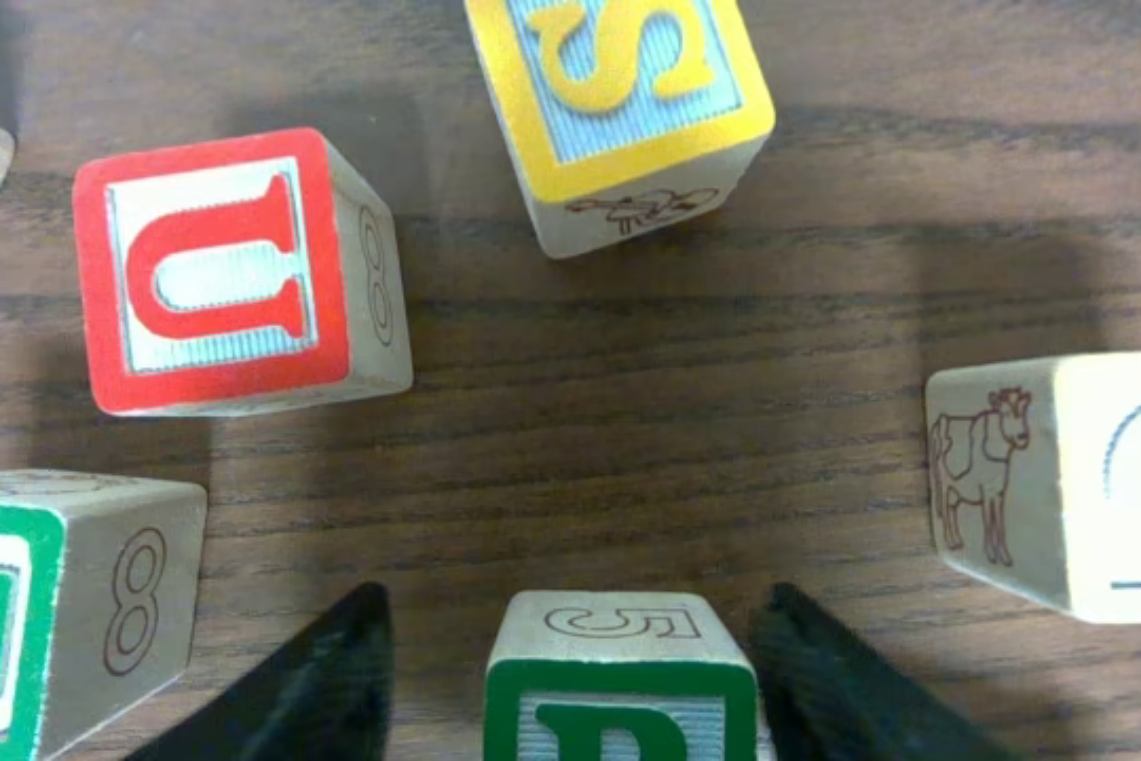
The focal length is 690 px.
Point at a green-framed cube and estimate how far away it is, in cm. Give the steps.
Location: (624, 681)
Endpoints: (487, 675), (755, 675)
Size in pixels = 755 - 487 = 268 px
Real size ≈ 2.9 cm
Distance from the camera = focal length * real size / size in pixels = 690 * 2.9 / 268 = 7.5 cm
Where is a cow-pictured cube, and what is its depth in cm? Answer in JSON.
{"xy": [1093, 487], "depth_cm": 7.5}
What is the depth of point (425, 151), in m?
0.109
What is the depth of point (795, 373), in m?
0.107
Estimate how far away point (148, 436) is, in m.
0.107
